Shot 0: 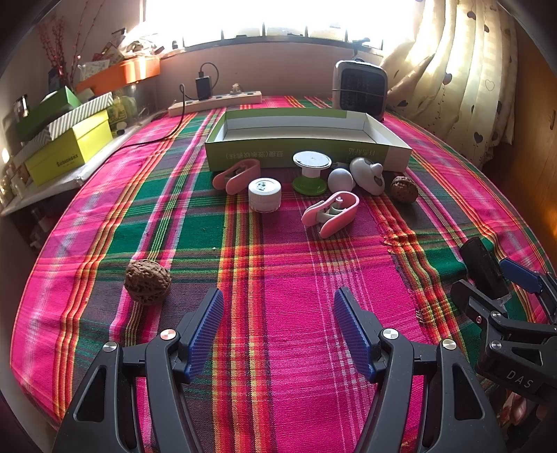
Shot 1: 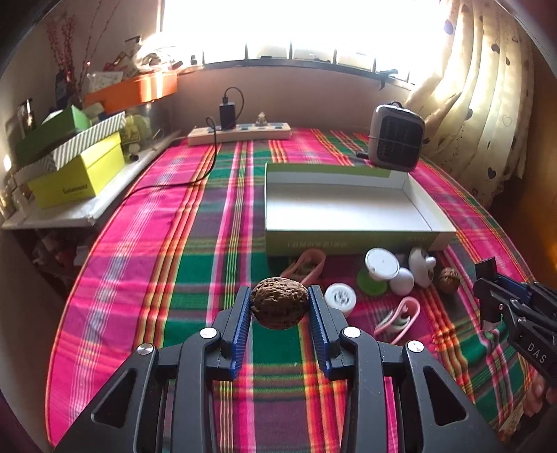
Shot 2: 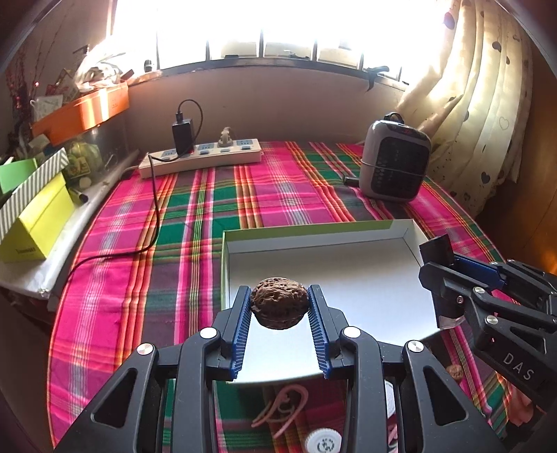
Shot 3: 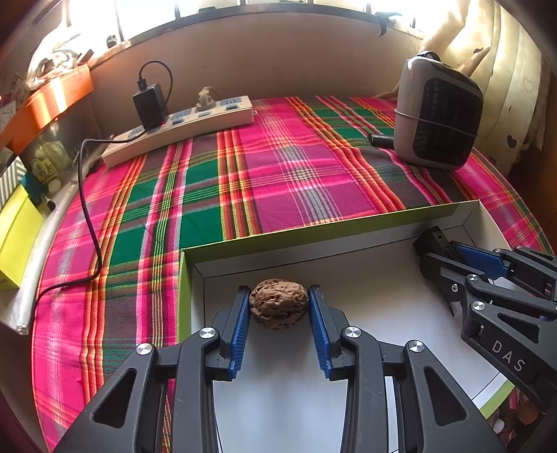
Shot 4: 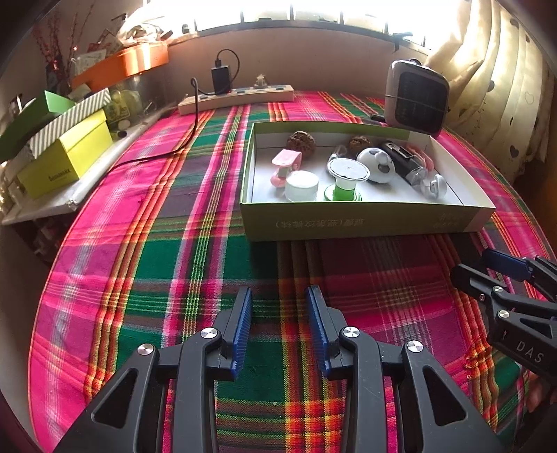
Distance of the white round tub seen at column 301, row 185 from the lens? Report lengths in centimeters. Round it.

16cm

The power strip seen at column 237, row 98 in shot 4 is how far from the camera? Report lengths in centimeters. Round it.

38cm

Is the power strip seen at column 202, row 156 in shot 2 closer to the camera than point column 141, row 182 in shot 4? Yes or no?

no

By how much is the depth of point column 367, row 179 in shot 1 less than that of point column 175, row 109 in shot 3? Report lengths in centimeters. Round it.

6cm

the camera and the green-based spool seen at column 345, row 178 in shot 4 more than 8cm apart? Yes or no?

yes

